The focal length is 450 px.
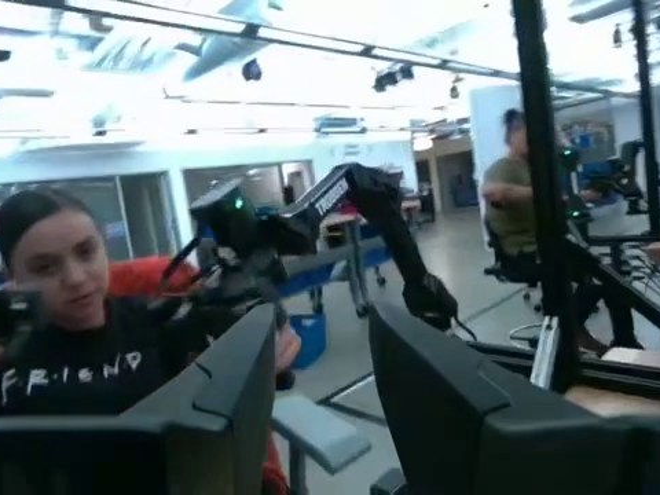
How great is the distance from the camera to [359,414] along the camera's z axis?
2.526 m

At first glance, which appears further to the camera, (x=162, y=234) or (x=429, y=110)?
(x=429, y=110)

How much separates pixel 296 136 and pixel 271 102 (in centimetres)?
49.8

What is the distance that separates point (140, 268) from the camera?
920mm

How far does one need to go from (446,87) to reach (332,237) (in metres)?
2.746

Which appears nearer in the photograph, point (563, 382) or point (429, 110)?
point (563, 382)

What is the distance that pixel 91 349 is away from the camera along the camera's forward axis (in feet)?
2.117

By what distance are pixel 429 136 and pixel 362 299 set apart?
8.116 ft

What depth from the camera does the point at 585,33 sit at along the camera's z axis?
15.000 feet

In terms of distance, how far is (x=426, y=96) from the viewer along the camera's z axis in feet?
18.550

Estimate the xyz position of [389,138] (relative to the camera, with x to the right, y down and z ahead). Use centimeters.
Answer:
(73.1, -137.3, 566.5)

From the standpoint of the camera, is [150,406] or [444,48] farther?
[444,48]

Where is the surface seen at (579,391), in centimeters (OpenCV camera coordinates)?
(38.1, 22.1, 72.0)

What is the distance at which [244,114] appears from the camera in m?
5.155

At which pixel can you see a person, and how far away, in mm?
(57,330), 630 mm

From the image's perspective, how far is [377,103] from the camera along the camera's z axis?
18.262 ft

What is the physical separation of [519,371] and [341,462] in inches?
13.44

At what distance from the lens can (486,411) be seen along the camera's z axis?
0.062 m
